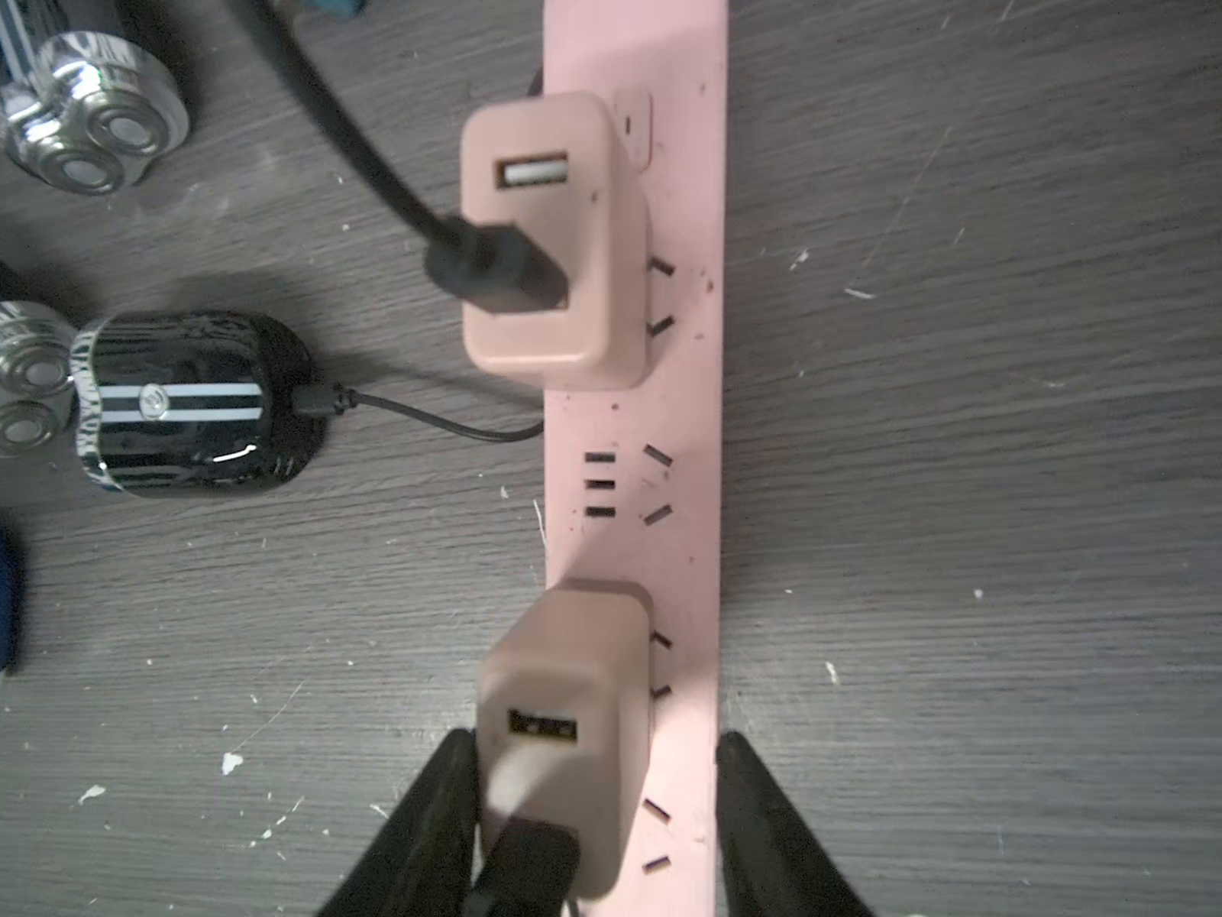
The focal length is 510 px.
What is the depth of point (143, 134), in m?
0.166
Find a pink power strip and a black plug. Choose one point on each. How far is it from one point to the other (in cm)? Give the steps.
Pink power strip: at (634, 529), depth ≈ 11.9 cm
Black plug: at (496, 269), depth ≈ 7.5 cm
Offset across the image ≈ 4.6 cm
Depth offset = 11.9 − 7.5 = 4.4 cm
Straight-line distance = √(offset across the image² + depth offset²) = √(4.6² + 4.4²) = 6.4 cm
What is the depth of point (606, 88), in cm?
11.7
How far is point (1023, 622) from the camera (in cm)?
13.3
